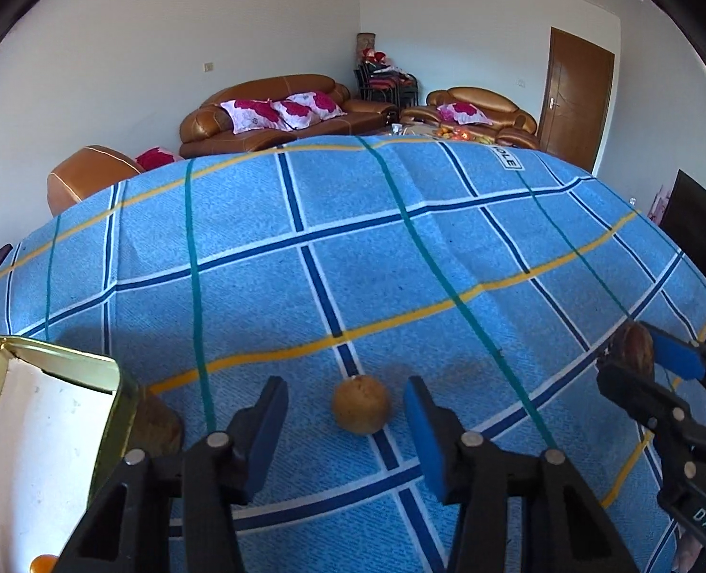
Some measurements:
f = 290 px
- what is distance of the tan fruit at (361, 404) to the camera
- 0.112m
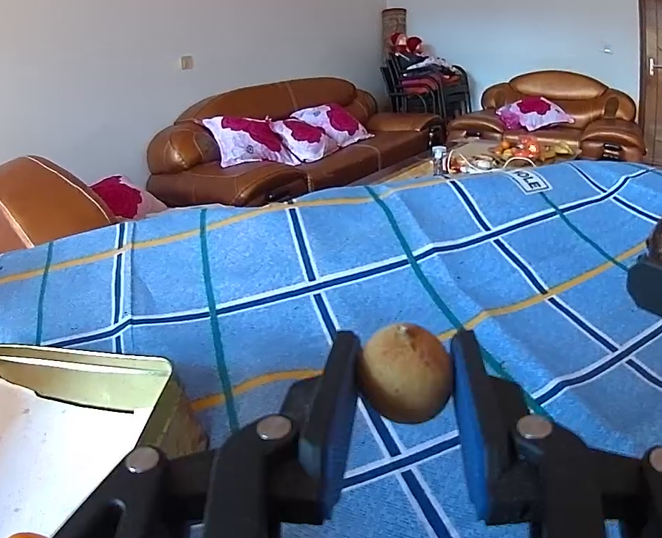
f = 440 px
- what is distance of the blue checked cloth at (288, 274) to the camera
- 0.325m
